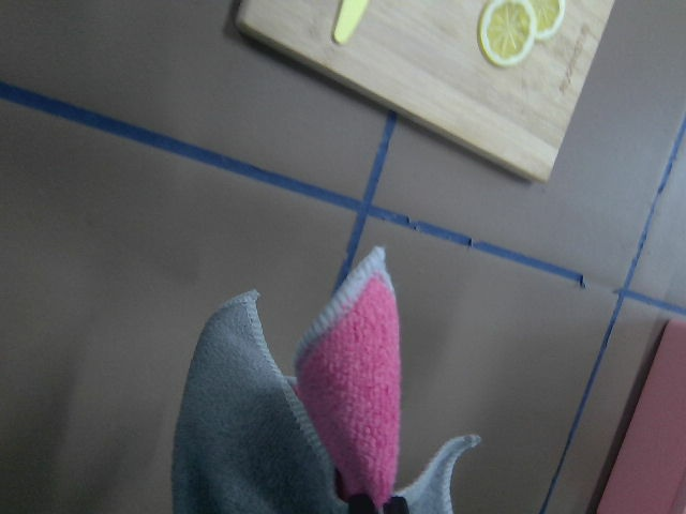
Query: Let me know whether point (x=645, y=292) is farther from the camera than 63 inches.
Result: no
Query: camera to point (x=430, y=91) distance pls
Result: 414 millimeters
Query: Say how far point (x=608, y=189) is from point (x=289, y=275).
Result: 389 millimeters
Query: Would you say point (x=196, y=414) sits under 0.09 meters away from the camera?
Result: no
